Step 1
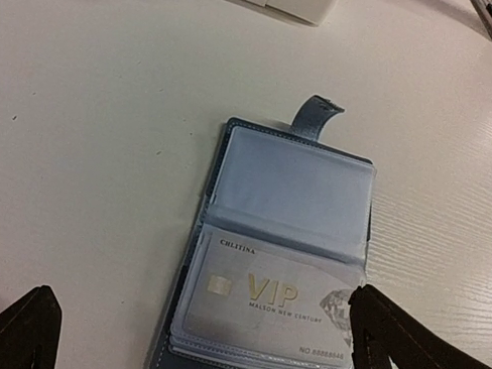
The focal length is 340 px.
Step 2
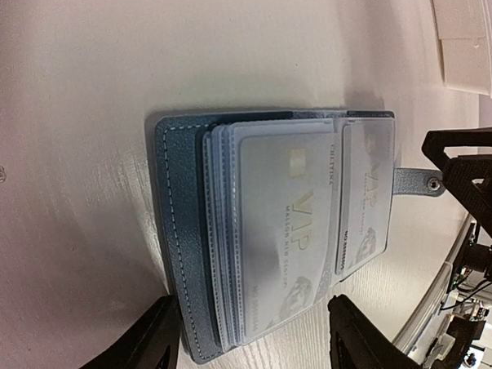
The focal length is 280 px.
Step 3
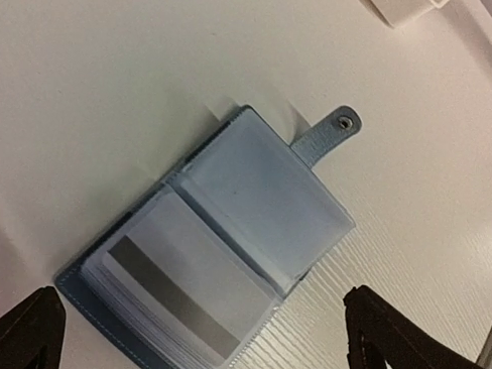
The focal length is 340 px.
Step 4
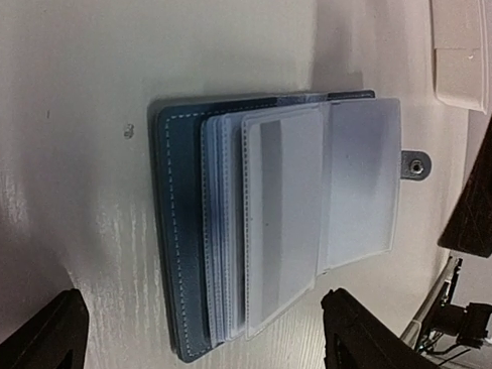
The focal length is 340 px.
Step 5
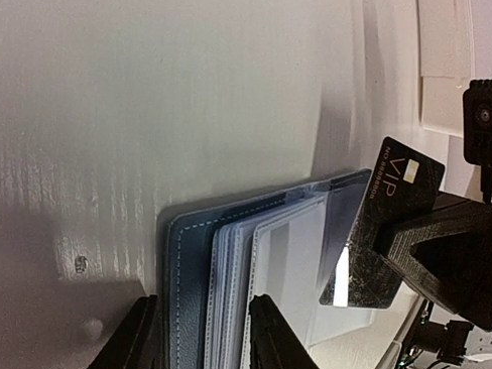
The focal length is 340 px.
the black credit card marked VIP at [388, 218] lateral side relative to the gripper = right
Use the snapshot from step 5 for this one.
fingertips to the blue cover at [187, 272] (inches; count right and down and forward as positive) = (-0.2, -0.2, +0.4)
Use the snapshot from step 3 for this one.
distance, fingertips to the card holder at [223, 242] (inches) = 3.5
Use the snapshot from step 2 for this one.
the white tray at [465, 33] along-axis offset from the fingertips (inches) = 8.0
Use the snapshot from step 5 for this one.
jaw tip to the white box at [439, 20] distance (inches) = 15.2
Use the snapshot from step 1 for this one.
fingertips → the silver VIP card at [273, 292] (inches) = 3.1
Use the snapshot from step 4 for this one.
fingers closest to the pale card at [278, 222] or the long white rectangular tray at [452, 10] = pale card
